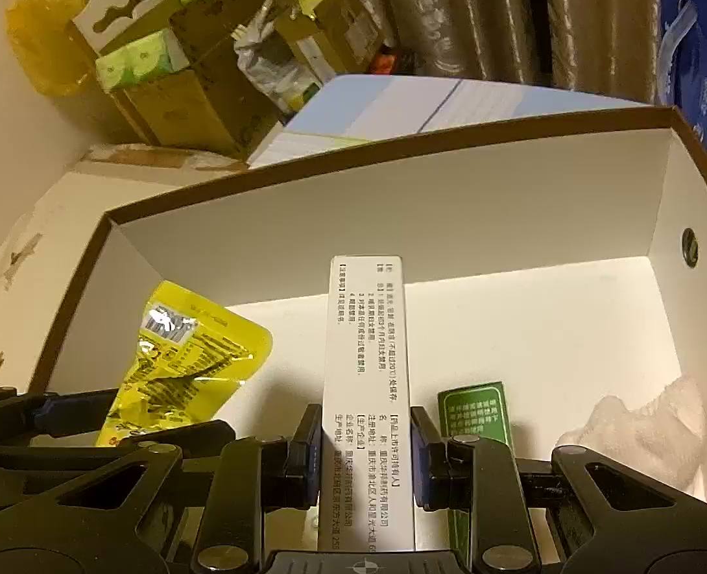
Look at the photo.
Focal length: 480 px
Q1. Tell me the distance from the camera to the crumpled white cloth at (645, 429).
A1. approx. 171 millimeters

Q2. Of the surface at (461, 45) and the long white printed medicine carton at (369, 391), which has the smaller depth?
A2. the long white printed medicine carton at (369, 391)

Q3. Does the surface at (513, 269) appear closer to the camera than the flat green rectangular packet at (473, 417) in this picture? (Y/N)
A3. N

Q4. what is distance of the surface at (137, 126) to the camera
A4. approx. 1214 millimeters

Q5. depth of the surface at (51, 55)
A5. approx. 1080 millimeters

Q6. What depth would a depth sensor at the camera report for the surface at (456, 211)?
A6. approx. 266 millimeters

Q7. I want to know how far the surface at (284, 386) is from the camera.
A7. approx. 311 millimeters

